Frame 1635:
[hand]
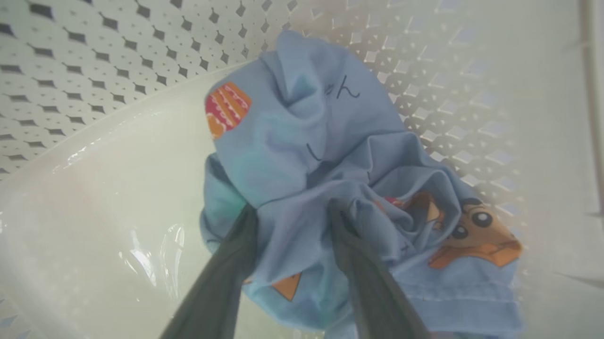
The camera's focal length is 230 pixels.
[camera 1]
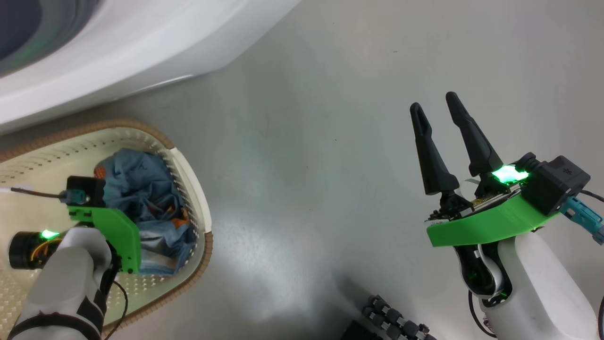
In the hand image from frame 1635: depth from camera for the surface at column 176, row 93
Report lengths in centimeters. approximately 15.5 cm
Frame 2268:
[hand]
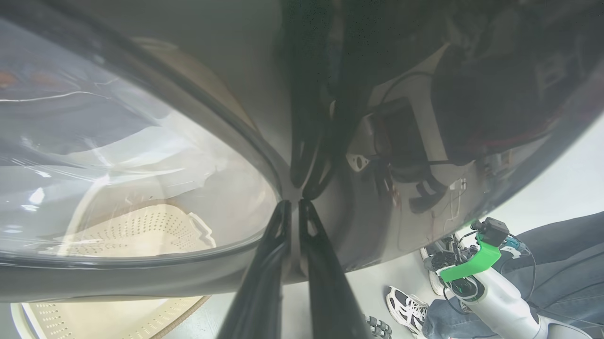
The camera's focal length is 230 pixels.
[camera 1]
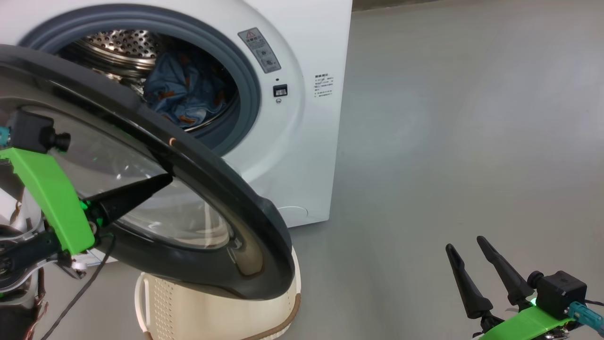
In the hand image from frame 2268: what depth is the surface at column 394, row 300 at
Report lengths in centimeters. approximately 83.6 cm
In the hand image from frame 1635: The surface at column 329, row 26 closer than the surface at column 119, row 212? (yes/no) yes
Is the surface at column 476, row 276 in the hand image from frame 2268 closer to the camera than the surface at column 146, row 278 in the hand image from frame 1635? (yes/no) no
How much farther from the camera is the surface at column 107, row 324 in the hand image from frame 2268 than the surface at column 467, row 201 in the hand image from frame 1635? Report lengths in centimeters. 31.3 cm
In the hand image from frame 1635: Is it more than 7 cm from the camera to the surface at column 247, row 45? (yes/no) yes
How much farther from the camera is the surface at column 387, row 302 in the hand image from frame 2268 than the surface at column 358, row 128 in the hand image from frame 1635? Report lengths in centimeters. 69.5 cm
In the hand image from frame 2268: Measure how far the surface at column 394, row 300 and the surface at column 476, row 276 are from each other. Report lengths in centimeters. approximately 56.5 cm
